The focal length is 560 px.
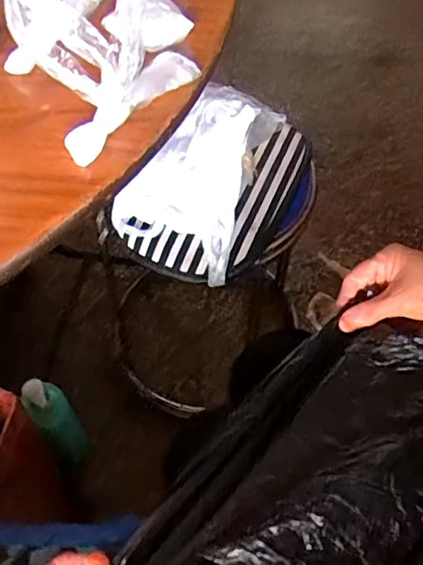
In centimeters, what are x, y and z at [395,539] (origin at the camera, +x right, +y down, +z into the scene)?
(13.0, 18.1, 40.7)

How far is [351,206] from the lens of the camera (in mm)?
1316

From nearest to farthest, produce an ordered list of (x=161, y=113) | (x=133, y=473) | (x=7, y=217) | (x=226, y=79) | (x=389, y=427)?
(x=7, y=217) → (x=161, y=113) → (x=389, y=427) → (x=133, y=473) → (x=226, y=79)

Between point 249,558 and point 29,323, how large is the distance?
2.583 feet

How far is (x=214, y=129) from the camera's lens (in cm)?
67.3

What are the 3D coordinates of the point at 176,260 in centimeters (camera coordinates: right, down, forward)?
(-4.3, -2.7, 68.4)

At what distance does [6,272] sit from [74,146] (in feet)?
0.302

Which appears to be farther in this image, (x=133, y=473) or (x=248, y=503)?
(x=133, y=473)

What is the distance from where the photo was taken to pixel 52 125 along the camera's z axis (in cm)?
38.3

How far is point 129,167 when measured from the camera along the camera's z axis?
1.205 feet

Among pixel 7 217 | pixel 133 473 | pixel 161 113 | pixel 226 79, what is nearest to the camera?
pixel 7 217

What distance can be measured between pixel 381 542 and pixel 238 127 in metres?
0.458

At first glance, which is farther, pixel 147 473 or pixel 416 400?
pixel 147 473

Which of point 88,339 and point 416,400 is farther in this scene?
point 88,339

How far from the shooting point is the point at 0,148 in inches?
14.53

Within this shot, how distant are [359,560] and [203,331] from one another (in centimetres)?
78.8

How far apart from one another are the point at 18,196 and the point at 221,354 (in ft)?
2.792

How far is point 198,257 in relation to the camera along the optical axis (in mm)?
680

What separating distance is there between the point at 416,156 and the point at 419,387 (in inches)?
44.53

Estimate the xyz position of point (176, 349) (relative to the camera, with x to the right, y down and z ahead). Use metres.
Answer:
(-0.072, 0.137, 1.152)

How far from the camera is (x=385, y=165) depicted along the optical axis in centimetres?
135.9

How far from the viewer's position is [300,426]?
0.444 metres

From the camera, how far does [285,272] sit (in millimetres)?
1189
